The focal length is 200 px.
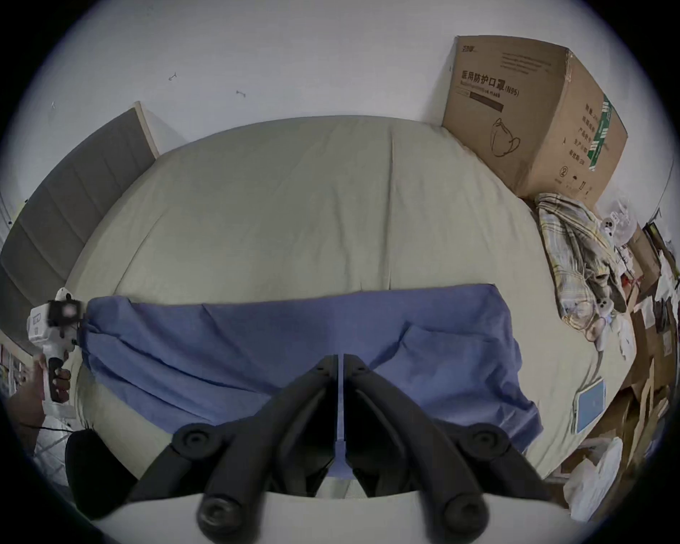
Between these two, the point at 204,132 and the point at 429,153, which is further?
the point at 204,132

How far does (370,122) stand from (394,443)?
34.47 inches

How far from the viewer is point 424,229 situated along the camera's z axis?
0.977ft

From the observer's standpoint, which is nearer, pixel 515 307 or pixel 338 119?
pixel 515 307

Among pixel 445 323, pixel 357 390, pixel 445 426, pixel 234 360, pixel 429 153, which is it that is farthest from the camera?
pixel 429 153

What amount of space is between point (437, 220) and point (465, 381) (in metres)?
0.250

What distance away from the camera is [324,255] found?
26.9 cm

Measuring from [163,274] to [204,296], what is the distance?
11.4 centimetres

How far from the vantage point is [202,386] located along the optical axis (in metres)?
0.164

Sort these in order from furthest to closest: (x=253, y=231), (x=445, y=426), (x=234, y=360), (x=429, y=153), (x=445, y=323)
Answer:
1. (x=429, y=153)
2. (x=253, y=231)
3. (x=445, y=323)
4. (x=234, y=360)
5. (x=445, y=426)

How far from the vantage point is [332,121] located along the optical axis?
0.647 metres

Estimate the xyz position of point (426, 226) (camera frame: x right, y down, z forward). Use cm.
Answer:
(13.8, -7.3, 30.3)

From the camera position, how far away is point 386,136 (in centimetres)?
54.2

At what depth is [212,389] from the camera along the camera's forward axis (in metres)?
0.164

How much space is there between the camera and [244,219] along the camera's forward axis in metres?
0.315

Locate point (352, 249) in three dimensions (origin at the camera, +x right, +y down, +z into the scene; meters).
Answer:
(0.017, -0.031, 0.274)

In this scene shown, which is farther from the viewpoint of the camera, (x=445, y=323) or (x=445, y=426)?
(x=445, y=323)

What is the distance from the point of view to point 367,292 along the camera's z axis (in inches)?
9.23

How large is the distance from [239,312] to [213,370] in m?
0.074

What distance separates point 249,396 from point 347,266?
189 millimetres

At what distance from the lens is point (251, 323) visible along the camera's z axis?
8.23 inches

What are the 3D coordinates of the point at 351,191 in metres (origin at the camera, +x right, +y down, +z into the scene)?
(0.021, -0.147, 0.352)

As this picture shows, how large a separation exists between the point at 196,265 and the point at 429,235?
1.185ft
